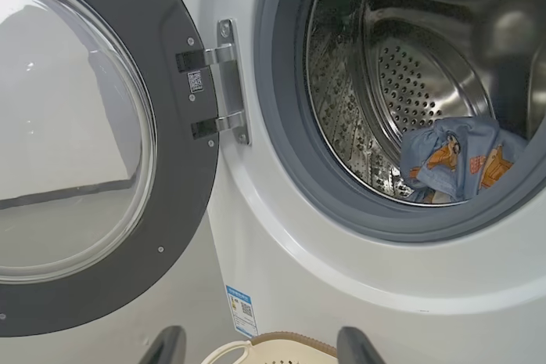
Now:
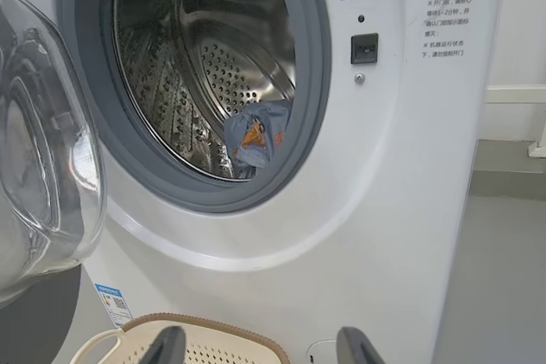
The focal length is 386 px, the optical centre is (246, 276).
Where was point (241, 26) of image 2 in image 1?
[434, 27]
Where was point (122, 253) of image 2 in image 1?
[263, 261]
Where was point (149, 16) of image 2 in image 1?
[335, 12]
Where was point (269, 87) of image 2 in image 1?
[453, 97]
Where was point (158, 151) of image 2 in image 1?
[326, 161]
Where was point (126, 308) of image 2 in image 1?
[252, 315]
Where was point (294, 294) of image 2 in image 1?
[465, 351]
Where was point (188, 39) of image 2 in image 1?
[368, 39]
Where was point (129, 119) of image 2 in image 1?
[303, 123]
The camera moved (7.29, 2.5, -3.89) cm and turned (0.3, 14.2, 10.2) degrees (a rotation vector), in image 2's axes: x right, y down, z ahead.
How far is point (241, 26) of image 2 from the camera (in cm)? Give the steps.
Same point in image 1: (434, 27)
Lens distortion: too large to triangulate
Depth ≈ 64.4 cm
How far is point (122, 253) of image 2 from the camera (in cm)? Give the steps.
Same point in image 1: (263, 261)
Lens distortion: small
With the camera's turn undone = (263, 261) rotated by (-0.3, -14.2, -10.2) degrees = (164, 269)
Shift in x = 164 − 122 = 42 px
Pixels from centre = 164 − 246 = -82 px
Depth = (focal length × move right − pixels from centre × move ahead) ÷ shift = (386 × 7.29 − (-82) × (-3.89)) ÷ 42 = (2813.94 − 318.98) ÷ 42 = 2494.96 ÷ 42 = 59.4 cm
